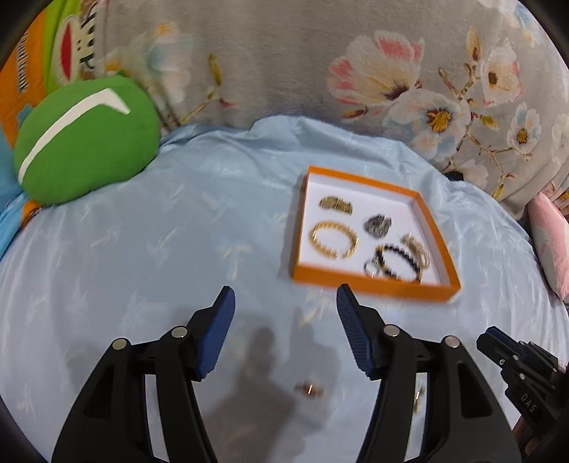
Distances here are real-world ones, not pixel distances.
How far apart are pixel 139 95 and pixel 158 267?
1.292 feet

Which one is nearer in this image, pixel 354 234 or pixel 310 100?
pixel 354 234

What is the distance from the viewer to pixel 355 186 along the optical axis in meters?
0.35

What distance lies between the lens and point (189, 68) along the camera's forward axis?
31.4 centimetres

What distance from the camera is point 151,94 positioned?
35.1 centimetres

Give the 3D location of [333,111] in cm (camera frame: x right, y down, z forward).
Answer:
(9.8, -24.3, 38.9)

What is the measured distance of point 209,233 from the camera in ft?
0.81

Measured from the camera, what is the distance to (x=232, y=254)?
0.753ft

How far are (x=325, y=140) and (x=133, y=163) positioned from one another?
36.7 centimetres

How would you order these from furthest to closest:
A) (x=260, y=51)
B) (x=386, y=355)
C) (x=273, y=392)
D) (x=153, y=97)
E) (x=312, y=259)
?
(x=153, y=97) > (x=260, y=51) > (x=312, y=259) > (x=273, y=392) > (x=386, y=355)

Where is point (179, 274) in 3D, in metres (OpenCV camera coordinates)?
(-0.106, 0.043, 0.200)

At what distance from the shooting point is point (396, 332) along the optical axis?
70 millimetres

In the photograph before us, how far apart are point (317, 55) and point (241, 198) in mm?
296

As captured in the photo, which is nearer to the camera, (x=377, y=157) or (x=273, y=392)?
(x=273, y=392)

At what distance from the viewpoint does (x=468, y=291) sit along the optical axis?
22.3cm

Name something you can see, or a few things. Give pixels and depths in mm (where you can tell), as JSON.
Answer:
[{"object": "orange tray", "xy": [373, 281], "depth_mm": 197}, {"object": "grey floral blanket", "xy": [285, 53], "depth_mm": 300}, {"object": "pink pillow", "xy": [549, 235]}, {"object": "green round cushion", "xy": [85, 139]}, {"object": "gold bangle", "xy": [333, 239]}, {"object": "pale gold bracelet", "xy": [417, 249]}]

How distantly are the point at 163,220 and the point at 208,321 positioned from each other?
0.703ft

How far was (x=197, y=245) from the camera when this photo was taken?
230 millimetres
